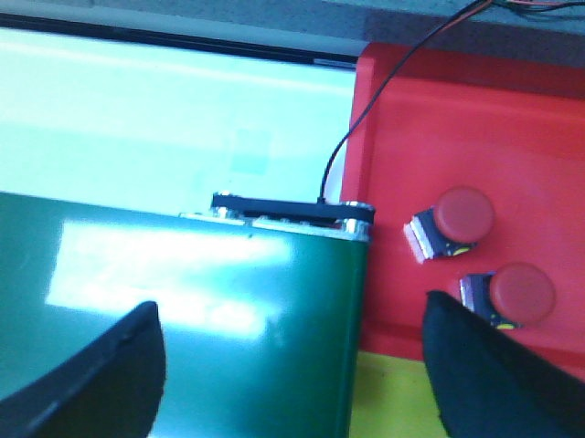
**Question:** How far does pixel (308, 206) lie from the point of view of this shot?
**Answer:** I'd estimate 30.6 centimetres.

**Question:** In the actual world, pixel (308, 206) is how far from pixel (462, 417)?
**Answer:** Around 21.7 centimetres.

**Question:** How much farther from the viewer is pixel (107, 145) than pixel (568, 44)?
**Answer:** It's 8.3 centimetres deeper.

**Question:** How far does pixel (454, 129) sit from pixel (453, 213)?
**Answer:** Around 12.1 centimetres, point to point.

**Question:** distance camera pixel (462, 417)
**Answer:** Depth: 9.5 centimetres.

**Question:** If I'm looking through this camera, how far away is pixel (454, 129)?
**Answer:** The camera is 37.9 centimetres from pixel (454, 129).

